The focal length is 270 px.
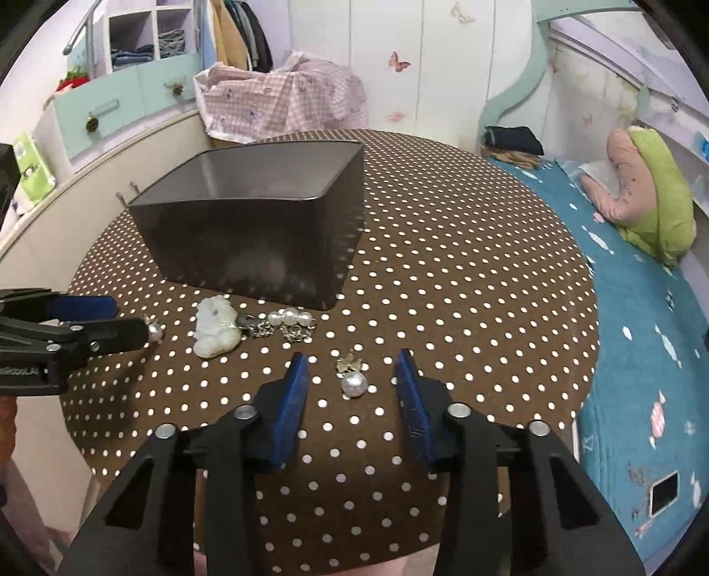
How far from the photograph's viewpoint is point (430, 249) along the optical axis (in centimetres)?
19.4

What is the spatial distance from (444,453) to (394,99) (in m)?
1.743

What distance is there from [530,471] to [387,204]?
0.231 m

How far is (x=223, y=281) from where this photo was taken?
0.160m

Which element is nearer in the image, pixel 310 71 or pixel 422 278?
pixel 422 278

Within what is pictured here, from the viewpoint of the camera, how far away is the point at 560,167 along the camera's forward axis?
1.200 metres

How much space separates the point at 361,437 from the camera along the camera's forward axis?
107mm

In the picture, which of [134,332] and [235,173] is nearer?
[134,332]

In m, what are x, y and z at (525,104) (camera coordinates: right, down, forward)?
(1.039, -1.121, 1.063)

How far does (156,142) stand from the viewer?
69.0 centimetres

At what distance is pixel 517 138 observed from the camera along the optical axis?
107.1cm

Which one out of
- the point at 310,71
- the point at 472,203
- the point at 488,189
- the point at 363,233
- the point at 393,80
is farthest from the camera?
the point at 393,80

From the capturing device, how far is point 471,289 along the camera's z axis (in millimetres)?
163

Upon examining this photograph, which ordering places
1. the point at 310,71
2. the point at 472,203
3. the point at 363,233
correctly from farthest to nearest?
the point at 310,71
the point at 472,203
the point at 363,233

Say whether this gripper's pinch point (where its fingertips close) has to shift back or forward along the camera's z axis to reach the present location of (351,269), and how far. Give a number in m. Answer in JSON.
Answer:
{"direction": "forward", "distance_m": 0.051}

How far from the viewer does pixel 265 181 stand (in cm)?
12.4

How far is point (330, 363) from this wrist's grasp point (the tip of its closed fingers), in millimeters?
11

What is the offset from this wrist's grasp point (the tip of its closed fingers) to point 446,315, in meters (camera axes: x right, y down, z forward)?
(0.054, -0.025, 0.021)

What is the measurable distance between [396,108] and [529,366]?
1.692 meters

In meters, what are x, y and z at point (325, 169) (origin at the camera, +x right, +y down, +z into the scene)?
(-0.012, -0.065, 0.131)

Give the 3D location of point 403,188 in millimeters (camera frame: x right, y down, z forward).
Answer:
(56, -110, 263)

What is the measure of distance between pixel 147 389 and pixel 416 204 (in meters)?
0.255

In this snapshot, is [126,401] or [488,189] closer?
[126,401]

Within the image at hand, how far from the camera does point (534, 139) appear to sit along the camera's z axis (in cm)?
103.6

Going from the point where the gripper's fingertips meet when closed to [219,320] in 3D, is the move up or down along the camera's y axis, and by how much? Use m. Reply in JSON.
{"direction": "up", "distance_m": 0.022}

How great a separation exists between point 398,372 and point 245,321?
3.38 inches

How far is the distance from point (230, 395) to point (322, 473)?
59 mm
